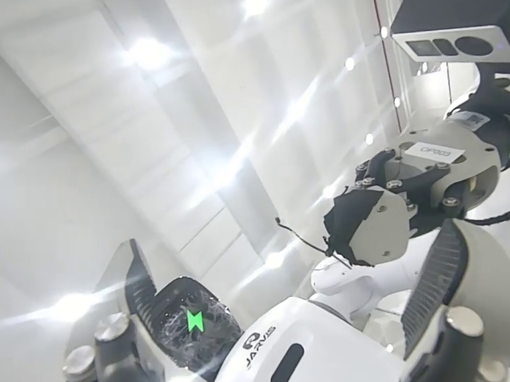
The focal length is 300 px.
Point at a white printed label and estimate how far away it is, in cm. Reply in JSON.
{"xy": [432, 152], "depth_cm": 19.6}
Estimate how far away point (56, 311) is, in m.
3.970
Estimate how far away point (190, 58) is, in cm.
470.0
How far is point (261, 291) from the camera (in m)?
5.839
